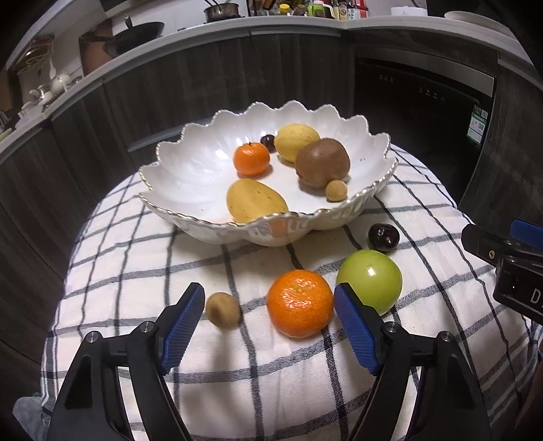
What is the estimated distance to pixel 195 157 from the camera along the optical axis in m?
0.279

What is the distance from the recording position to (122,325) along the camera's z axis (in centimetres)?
14.3

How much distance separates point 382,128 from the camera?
61.3 centimetres

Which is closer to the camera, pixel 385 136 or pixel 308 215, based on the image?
pixel 308 215

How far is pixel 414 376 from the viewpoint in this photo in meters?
0.095

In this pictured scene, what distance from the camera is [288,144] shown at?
246mm

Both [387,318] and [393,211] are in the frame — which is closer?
[387,318]

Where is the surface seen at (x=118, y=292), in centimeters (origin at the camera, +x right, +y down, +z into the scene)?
(-15.6, 6.4, 16.8)

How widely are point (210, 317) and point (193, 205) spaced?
139 mm

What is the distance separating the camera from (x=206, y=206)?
0.763 feet

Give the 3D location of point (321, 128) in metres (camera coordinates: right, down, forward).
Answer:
(0.080, -0.157, 0.285)

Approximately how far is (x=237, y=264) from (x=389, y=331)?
14.1 centimetres

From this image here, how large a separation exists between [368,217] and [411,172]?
14.6cm

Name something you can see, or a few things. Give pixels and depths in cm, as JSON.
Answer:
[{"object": "checked cloth", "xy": [129, 271], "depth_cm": 18.6}, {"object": "lemon", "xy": [296, 142], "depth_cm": 24.0}, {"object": "dark cherry", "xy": [382, 237], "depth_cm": 16.3}, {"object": "mango", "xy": [256, 200], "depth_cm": 17.4}, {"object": "small tan longan", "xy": [222, 310], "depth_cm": 13.5}, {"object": "shiny green apple", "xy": [372, 285], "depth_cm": 11.5}]

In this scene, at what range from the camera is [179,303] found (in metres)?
0.091

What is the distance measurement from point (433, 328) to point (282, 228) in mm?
149

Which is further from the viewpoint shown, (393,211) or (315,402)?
(393,211)

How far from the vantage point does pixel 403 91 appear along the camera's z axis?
43.4 centimetres
